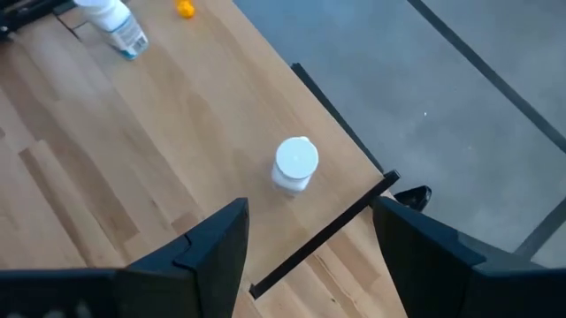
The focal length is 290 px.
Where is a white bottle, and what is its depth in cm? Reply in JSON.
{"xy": [295, 163], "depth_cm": 25.7}
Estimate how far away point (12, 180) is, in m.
0.453
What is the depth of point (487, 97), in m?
1.547
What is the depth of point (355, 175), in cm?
34.4
